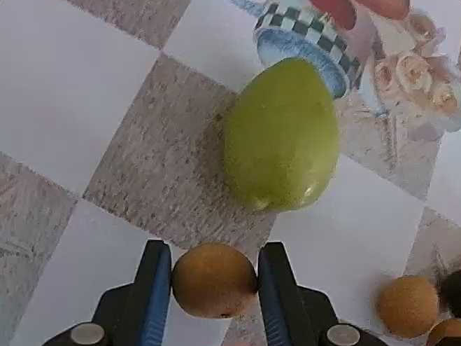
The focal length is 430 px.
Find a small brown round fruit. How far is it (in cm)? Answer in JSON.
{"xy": [214, 279], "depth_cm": 12.0}
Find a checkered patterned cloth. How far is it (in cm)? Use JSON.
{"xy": [34, 82], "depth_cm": 14.5}
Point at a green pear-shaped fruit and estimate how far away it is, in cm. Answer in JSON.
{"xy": [282, 136], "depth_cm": 12.8}
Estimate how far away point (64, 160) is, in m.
0.143
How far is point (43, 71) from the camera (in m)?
0.147
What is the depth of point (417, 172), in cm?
17.9
